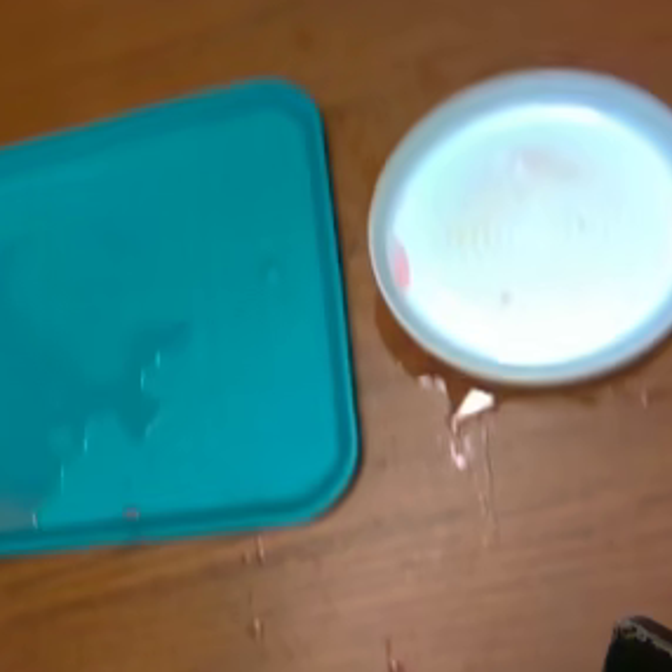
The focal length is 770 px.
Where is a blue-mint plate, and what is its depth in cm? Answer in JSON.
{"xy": [90, 395], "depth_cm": 52.8}
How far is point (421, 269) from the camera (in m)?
0.46
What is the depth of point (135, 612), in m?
0.48
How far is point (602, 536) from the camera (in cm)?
40.6
